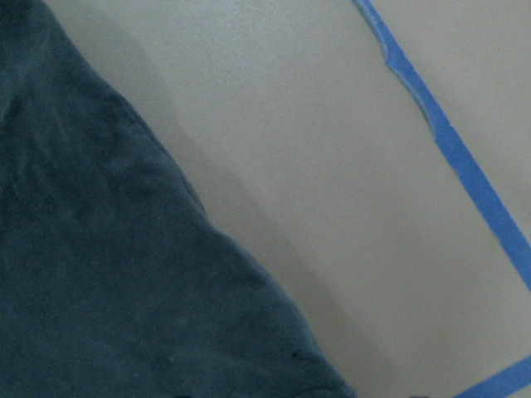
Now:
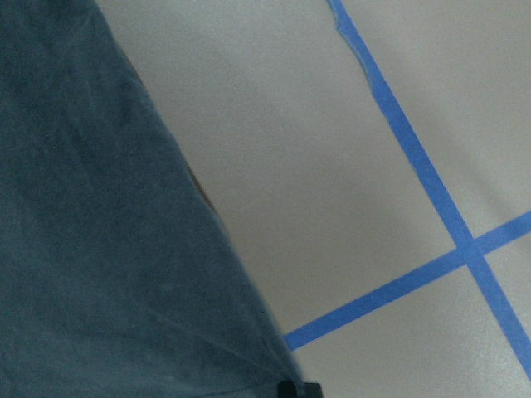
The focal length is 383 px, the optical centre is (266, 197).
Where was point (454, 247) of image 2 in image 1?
out of view
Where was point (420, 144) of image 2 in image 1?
[501, 204]
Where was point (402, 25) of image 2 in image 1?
[469, 56]
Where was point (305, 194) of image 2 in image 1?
[356, 271]
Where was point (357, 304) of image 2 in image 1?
out of view
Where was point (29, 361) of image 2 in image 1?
out of view
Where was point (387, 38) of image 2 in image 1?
[450, 73]
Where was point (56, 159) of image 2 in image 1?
[32, 233]
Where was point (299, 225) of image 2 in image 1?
[349, 312]
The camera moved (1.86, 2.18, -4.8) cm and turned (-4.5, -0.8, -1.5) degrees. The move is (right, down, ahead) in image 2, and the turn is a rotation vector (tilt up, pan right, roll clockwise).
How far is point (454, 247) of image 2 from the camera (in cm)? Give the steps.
Match in image 1: out of view, so can't triangulate
Estimated depth: about 20.9 cm
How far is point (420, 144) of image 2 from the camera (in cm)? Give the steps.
Match in image 1: (501, 204)
Lens distortion: small
Without the rotation = (501, 204) rotated by (4.5, 0.8, 1.5) degrees = (509, 180)
Disparity in x = 509 - 420 = 89 px
Pixels from centre = 509 - 266 = 243 px
Depth = (focal length * move right - pixels from centre * move ahead) / disparity = (383 * 1.86 - 243 * (-4.8)) / 89 = (712.38 - (-1166.4)) / 89 = 1878.78 / 89 = 21.1 cm
